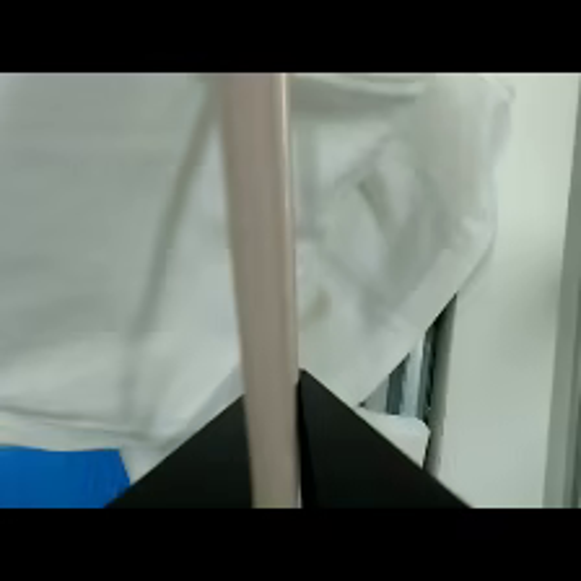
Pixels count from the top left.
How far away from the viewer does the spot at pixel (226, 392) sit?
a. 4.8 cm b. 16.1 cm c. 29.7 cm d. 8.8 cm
c.
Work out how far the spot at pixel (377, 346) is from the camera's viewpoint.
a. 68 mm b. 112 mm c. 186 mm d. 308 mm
d.
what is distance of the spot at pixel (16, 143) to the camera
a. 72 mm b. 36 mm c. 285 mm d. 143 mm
c.
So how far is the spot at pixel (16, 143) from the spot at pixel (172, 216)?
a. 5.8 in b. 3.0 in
b.
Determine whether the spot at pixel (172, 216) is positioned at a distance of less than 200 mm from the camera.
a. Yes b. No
b.
